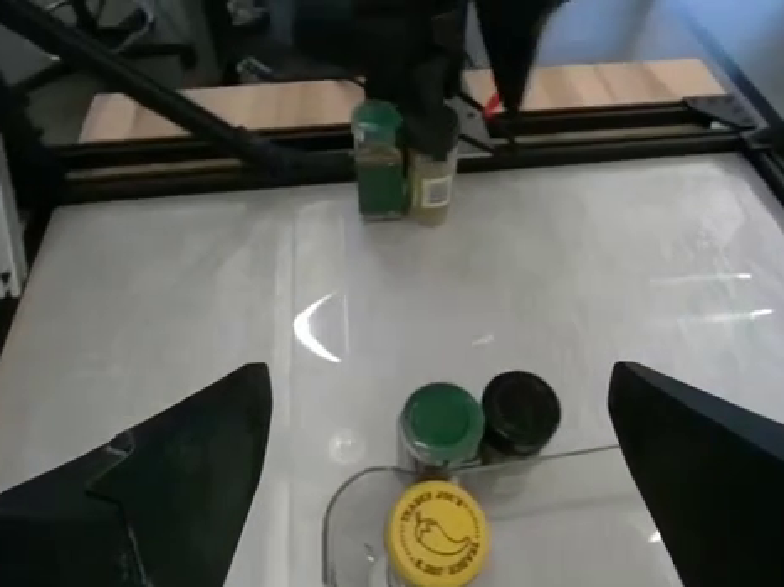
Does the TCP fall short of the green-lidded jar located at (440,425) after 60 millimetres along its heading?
yes

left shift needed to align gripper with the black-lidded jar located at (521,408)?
no

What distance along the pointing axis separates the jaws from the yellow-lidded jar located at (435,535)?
approx. 102 millimetres

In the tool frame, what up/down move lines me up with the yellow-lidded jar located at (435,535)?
down by 133 millimetres

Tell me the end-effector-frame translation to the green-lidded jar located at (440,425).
right by 10 millimetres, then down by 108 millimetres, then forward by 154 millimetres

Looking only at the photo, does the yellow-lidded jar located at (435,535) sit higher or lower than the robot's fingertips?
lower

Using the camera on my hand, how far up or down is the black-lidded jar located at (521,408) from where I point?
down by 104 millimetres

